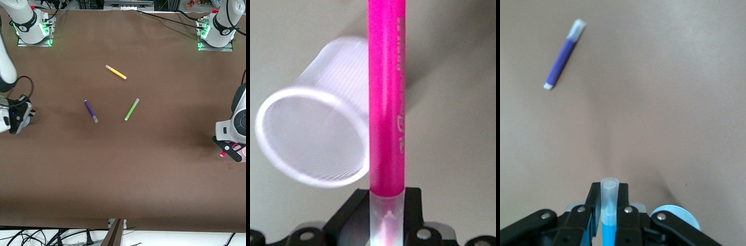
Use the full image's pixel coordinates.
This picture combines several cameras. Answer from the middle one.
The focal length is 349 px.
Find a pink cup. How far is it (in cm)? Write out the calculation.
Position in the image: (316, 128)
Edges: (310, 64), (312, 185)
Size in the image = sqrt((312 - 310)**2 + (185 - 64)**2) = 121 px
Physical size ~ 9.7 cm
Depth = focal length * physical size / size in the image = 349 * 9.7 / 121 = 28.0 cm
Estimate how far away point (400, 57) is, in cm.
13.7
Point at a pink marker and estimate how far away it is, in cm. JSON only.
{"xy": [386, 117], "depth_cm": 13.9}
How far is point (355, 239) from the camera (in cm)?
13.8
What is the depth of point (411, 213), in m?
0.134
